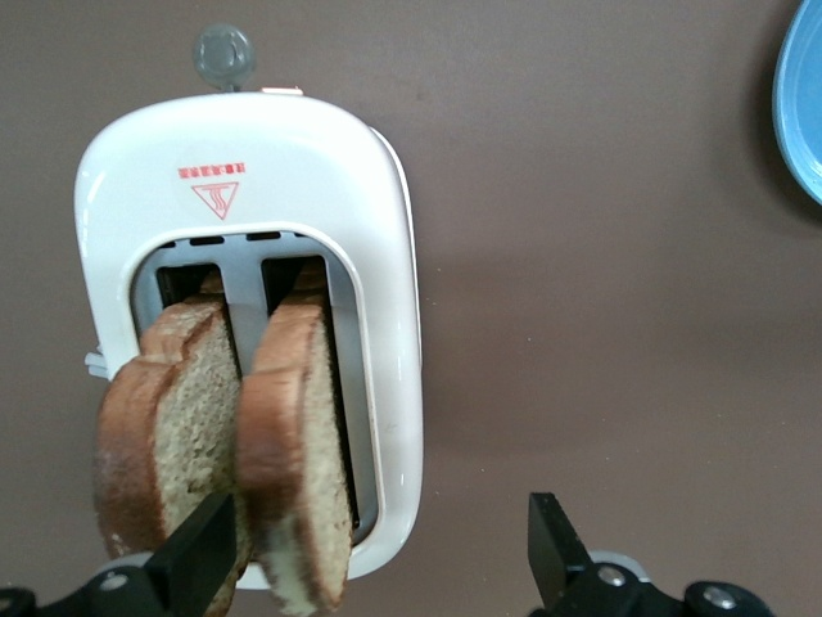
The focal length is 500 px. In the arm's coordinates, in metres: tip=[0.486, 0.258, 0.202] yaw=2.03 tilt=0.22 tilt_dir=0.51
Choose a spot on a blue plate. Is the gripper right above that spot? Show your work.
Blue plate: pixel (798, 89)
Going straight down, the gripper lands at: (389, 425)
Offset right in the picture ≈ 0.265 m
Offset up in the picture ≈ 0.145 m
Picture right, in the arm's axes = (cos(yaw), sin(yaw)) = (cos(2.03), sin(2.03)) = (-0.443, 0.896)
Picture up, in the arm's axes = (-sin(yaw), cos(yaw)) = (-0.896, -0.443)
Move = offset right · picture right + offset up · picture up = 0.265 · (-0.443, 0.896) + 0.145 · (-0.896, -0.443) = (-0.247, 0.173) m
New position = tip + move = (0.486, 0.258) + (-0.247, 0.173) = (0.239, 0.431) m
Length of the move = √((-0.247)² + 0.173²) = 0.302 m
Lined up (within 0.02 m)? 0.302 ≥ 0.02, so no
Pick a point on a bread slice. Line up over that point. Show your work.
Bread slice: pixel (167, 410)
Going straight down, the gripper lands at: (389, 425)
Offset right in the picture ≈ -0.065 m
Offset up in the picture ≈ 0.036 m
Picture right, in the arm's axes = (cos(yaw), sin(yaw)) = (cos(2.03), sin(2.03)) = (-0.443, 0.896)
Picture up, in the arm's axes = (-sin(yaw), cos(yaw)) = (-0.896, -0.443)
Move = offset right · picture right + offset up · picture up = -0.065 · (-0.443, 0.896) + 0.036 · (-0.896, -0.443) = (-0.003, -0.074) m
New position = tip + move = (0.486, 0.258) + (-0.003, -0.074) = (0.483, 0.184) m
Length of the move = √((-0.003)² + (-0.074)²) = 0.074 m
Lined up already (within 0.02 m)? 0.074 ≥ 0.02, so no
